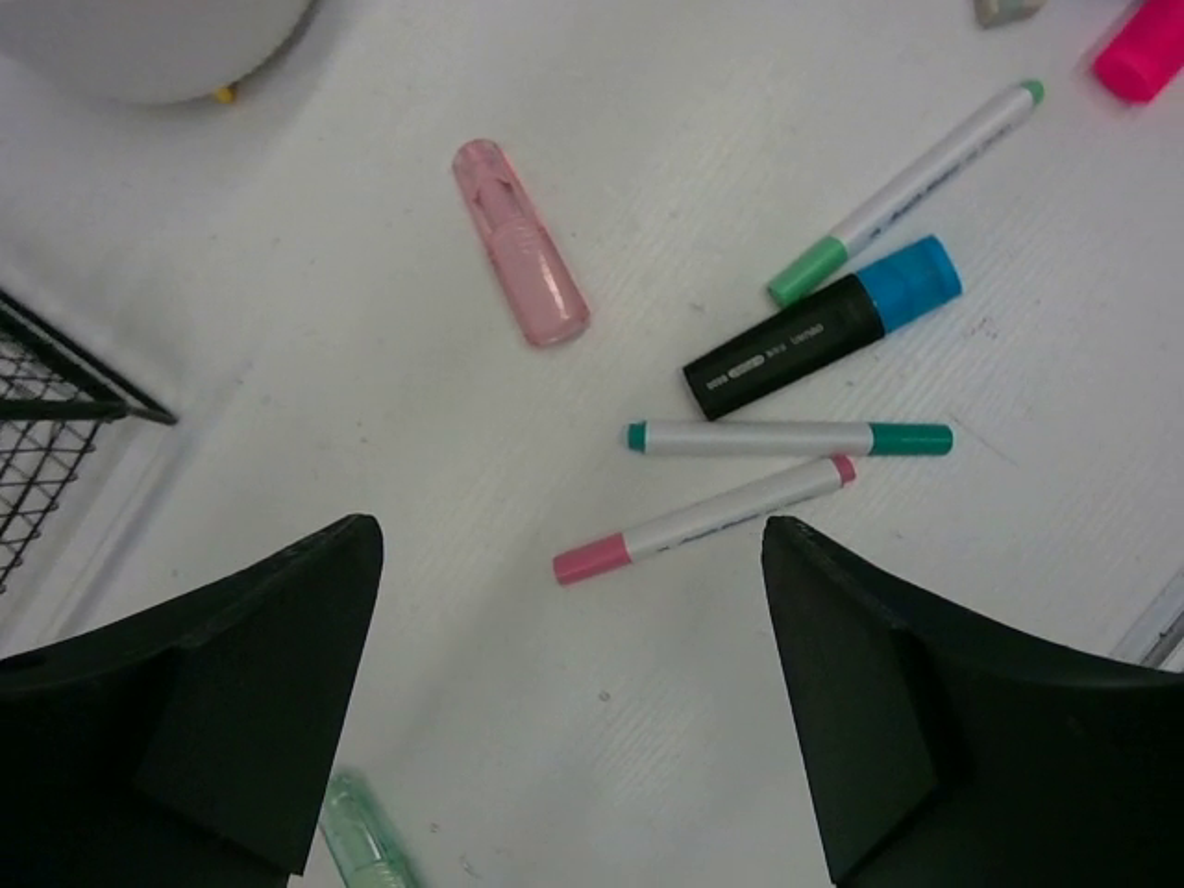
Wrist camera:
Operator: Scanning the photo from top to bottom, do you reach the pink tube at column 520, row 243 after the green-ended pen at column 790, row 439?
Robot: no
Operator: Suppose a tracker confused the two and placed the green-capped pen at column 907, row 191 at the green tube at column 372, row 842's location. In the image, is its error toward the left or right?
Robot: left
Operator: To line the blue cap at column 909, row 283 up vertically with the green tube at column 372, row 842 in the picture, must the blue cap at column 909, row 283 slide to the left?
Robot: yes
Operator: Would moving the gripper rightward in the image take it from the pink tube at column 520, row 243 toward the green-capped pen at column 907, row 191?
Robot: yes
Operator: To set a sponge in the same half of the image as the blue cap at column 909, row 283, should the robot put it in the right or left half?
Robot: right
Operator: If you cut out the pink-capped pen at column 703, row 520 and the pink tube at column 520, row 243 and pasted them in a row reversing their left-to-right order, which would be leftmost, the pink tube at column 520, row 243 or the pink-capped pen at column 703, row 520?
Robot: the pink-capped pen
